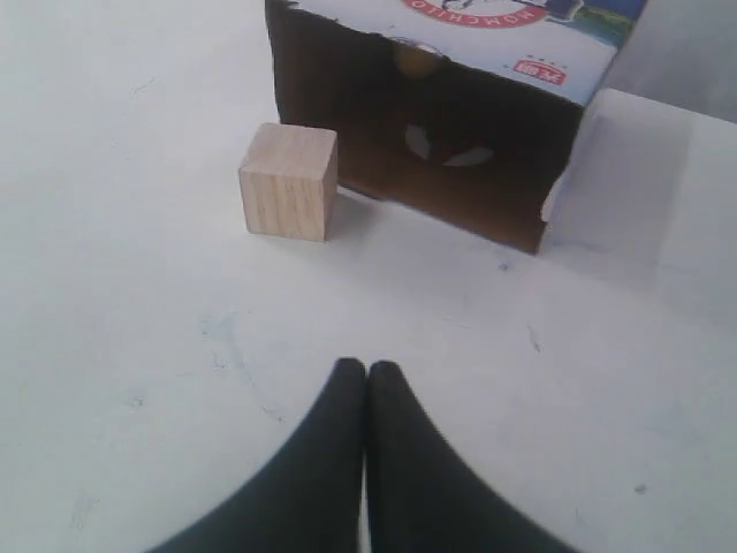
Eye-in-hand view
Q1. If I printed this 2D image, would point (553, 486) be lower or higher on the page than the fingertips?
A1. Lower.

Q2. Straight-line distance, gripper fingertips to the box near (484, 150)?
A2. 0.418 m.

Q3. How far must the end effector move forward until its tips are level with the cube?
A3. 0.281 m.

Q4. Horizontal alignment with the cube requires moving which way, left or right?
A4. Left.

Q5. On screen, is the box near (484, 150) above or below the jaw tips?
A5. Above.

